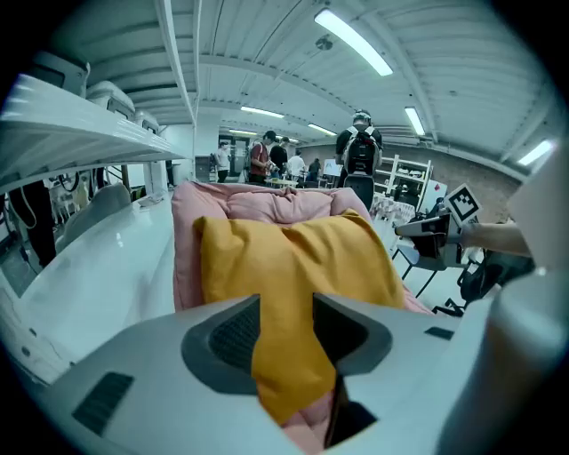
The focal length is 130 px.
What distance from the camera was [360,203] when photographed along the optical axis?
1.634 ft

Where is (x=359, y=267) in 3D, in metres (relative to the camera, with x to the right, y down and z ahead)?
(0.177, 0.092, 0.287)

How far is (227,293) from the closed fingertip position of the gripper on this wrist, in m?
0.10

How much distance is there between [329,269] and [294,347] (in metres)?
0.15

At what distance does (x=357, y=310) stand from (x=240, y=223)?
0.698 ft

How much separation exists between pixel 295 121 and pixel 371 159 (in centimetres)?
397.0

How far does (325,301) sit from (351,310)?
25 millimetres

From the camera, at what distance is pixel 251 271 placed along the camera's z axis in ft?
0.59

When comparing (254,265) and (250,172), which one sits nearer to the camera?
(254,265)

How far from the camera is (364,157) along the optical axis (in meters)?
1.11

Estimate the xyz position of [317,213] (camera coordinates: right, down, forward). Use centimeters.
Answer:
(11.0, -4.9, 43.8)

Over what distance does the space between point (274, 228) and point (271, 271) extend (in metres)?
0.10

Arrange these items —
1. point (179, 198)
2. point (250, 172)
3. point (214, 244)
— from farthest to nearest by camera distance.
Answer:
point (250, 172), point (179, 198), point (214, 244)

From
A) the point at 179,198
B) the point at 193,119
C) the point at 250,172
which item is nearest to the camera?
the point at 179,198

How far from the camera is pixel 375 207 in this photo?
1.65m

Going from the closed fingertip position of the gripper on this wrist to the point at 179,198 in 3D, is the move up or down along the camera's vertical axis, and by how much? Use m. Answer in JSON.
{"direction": "up", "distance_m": 0.114}

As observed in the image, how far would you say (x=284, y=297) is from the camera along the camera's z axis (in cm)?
18.7

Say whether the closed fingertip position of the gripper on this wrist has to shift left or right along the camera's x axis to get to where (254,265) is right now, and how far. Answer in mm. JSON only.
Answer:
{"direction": "left", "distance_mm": 51}

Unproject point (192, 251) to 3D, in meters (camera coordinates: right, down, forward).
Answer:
(-0.158, 0.041, 0.201)

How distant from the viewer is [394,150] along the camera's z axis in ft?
10.40

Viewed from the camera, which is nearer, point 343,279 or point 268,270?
point 268,270

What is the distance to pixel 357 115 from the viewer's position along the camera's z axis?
1.11 metres

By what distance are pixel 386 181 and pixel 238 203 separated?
4.52m

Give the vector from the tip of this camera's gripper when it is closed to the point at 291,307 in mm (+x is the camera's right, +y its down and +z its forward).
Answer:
(2, 68, 77)

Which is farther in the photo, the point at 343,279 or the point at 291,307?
the point at 343,279

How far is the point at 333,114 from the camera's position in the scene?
3059 mm

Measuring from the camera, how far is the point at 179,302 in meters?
0.17
